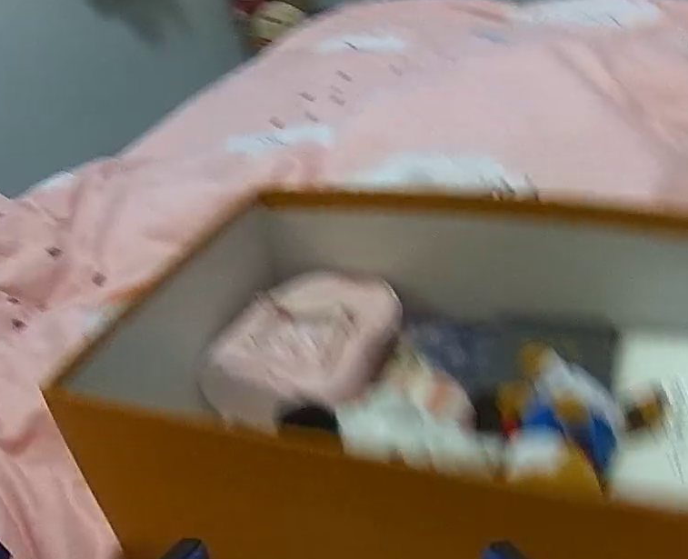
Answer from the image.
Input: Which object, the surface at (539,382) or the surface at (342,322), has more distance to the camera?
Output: surface at (342,322)
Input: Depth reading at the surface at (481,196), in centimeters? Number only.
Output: 38.2
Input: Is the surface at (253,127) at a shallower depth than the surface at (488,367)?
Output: No.
